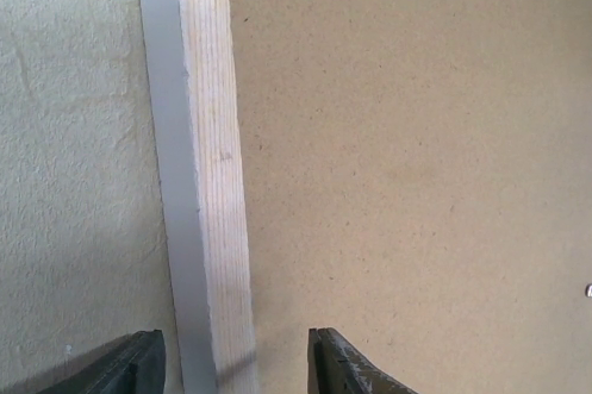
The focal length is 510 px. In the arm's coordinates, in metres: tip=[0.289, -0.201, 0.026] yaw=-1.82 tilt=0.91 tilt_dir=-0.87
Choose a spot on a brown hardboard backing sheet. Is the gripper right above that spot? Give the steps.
Brown hardboard backing sheet: at (431, 73)
Going straight down, the gripper lands at: (222, 334)
Gap right in the image ≈ 0.105 m
Gap up in the image ≈ 0.092 m
Image right, in the arm's axes = (cos(yaw), sin(yaw)) = (cos(-1.82), sin(-1.82)) = (-0.247, -0.969)
Image up, in the arm's axes = (-sin(yaw), cos(yaw)) = (0.969, -0.247)
Move = gap right · image right + gap up · image up = 0.105 · (-0.247, -0.969) + 0.092 · (0.969, -0.247) = (0.063, -0.124) m
Target = tip + move = (0.289, -0.201) + (0.063, -0.124) = (0.352, -0.325) m
Length of the move = √(0.063² + (-0.124)²) = 0.139 m
Lined up (within 0.02 m)? 0.139 ≥ 0.02, so no
